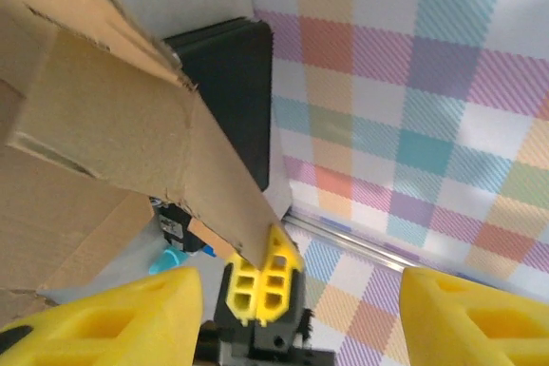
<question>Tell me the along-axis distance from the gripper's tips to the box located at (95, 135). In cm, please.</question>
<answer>I'd say 3.3 cm.</answer>
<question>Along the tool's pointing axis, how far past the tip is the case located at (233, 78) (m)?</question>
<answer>Roughly 0.405 m.</answer>
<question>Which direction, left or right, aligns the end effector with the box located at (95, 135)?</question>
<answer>Left, I think.</answer>
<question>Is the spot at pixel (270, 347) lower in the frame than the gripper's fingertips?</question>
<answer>Yes.</answer>
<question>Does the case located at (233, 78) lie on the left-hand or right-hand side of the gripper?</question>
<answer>I'd say left.</answer>
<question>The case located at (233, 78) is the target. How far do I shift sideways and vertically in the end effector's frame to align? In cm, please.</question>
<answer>The gripper should go 8.4 cm to the left and 6.2 cm down.</answer>
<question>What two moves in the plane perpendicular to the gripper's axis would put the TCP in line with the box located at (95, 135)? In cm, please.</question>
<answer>To center the box located at (95, 135) on the tool axis, the gripper moves 6.2 cm to the left and 2.6 cm up.</answer>
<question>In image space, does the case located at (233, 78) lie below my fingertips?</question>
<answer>No.</answer>
